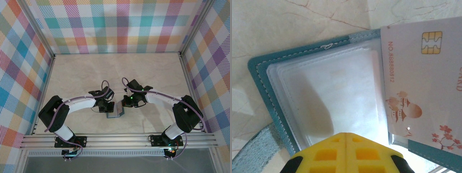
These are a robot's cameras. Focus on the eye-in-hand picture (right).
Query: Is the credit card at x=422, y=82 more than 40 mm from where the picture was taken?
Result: yes
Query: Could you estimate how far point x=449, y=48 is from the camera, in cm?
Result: 6.7 cm
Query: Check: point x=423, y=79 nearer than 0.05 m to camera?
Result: no
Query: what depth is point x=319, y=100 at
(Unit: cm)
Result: 8.6 cm
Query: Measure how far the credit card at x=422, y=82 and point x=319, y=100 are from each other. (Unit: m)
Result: 0.062 m
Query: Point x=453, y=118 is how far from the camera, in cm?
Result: 8.0 cm
